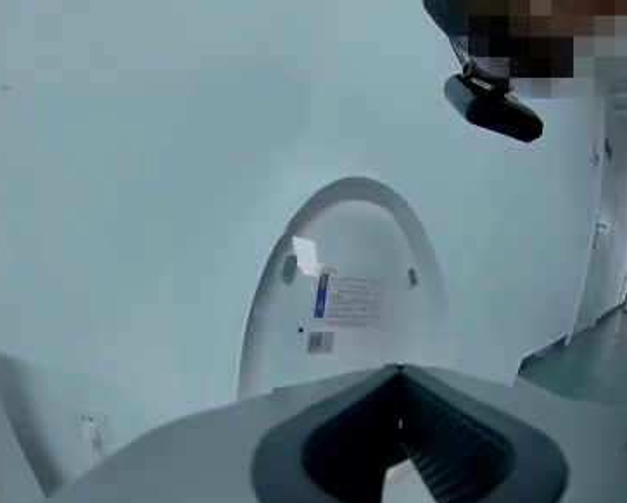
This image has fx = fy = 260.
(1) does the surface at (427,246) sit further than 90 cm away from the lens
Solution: No.
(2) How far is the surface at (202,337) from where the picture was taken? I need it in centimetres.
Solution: The surface at (202,337) sits about 44.3 cm away.
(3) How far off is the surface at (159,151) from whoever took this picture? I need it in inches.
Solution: 15.5 in or so.
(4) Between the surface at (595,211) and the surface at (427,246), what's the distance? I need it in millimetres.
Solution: Roughly 1960 mm in a straight line.
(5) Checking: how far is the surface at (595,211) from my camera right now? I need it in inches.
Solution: It's about 46.7 in away.
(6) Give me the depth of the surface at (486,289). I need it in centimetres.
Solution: I'd estimate 73.3 cm.
